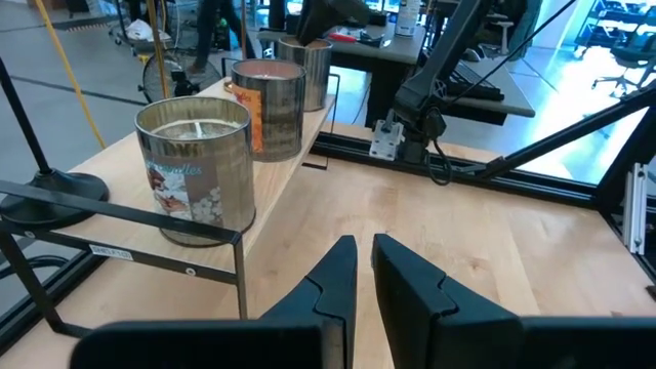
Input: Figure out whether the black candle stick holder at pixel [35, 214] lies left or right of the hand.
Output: Left
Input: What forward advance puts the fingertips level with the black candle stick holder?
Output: Around 4.8 inches
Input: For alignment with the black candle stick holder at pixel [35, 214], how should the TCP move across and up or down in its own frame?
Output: Left by 8.9 inches, then down by 1.8 inches
